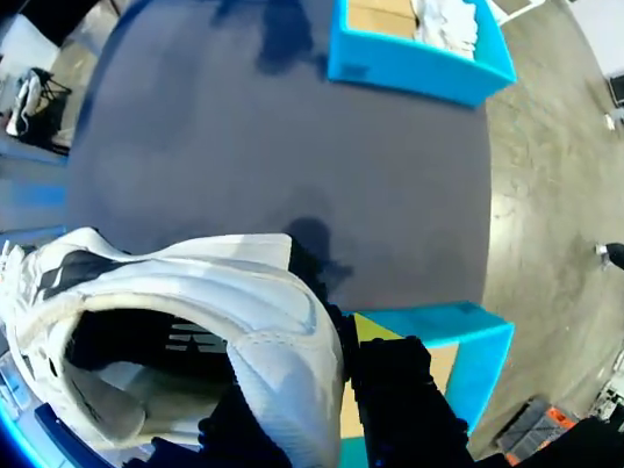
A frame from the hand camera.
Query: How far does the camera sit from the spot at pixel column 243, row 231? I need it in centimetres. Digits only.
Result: 38.5
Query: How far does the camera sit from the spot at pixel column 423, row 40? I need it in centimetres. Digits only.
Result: 32.3
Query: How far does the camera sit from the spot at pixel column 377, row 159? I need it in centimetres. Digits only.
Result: 37.9
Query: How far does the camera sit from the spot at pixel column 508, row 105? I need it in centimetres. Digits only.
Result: 112.3
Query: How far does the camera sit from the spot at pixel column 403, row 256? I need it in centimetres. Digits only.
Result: 39.5
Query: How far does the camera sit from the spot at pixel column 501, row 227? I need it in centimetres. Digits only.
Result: 119.5
